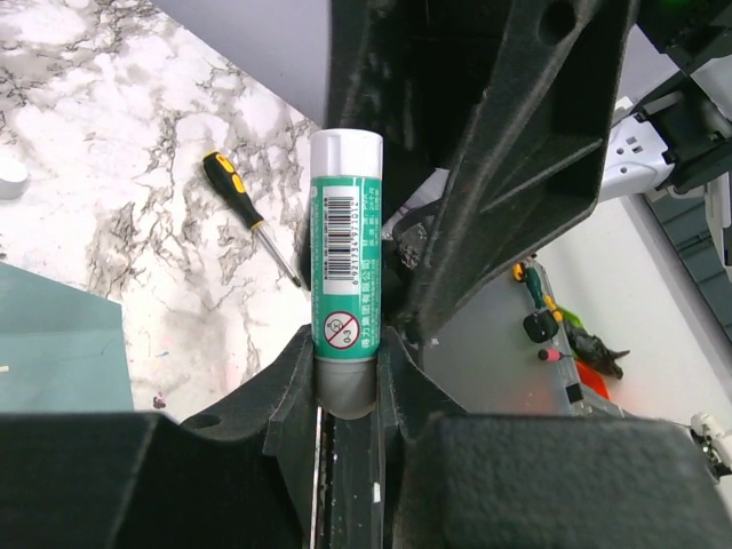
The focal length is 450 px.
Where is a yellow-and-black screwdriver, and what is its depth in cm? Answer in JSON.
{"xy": [227, 183], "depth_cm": 43.6}
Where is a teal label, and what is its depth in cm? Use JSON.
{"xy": [344, 203], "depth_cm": 11.5}
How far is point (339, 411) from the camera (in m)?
0.119
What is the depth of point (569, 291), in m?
2.624
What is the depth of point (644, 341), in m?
2.232
